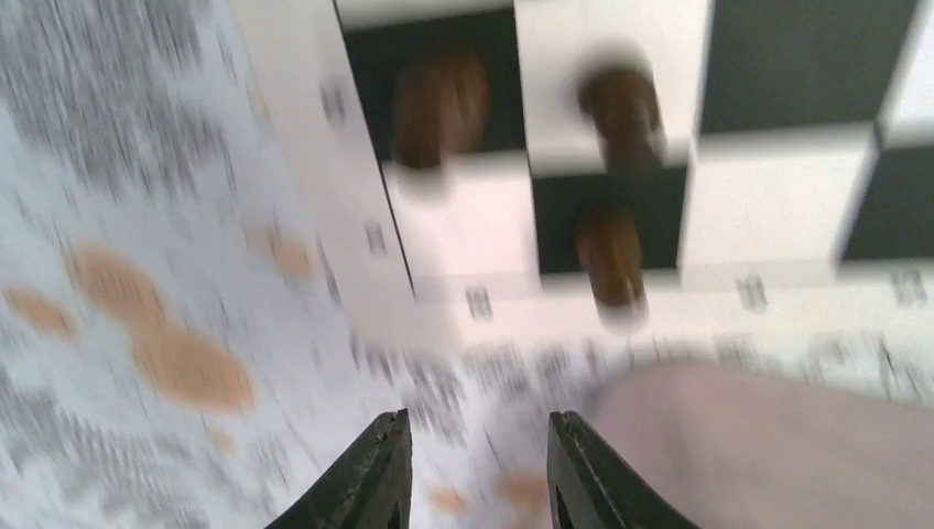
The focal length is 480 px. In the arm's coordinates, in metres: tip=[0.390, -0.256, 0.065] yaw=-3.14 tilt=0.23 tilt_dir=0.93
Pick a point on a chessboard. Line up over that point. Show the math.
Chessboard: at (783, 212)
Where the gripper would land: (501, 283)
Error right in the image ≈ 0.067 m
Error up in the image ≈ 0.026 m
Image right, in the arm's axes = (cos(yaw), sin(yaw)) = (cos(-3.14), sin(-3.14)) = (-1.000, -0.002)
Image up, in the arm's axes = (-sin(yaw), cos(yaw)) = (0.002, -1.000)
Move = error right * image right + error up * image up = 0.067 * (-1.000, -0.002) + 0.026 * (0.002, -1.000) = (-0.067, -0.026) m
New position = tip + move = (0.390, -0.256) + (-0.067, -0.026) = (0.323, -0.282) m
Length of the move = sqrt((-0.067)^2 + (-0.026)^2) = 0.072 m
Lined up before the move (within 0.02 m)? 0.072 >= 0.02, so no
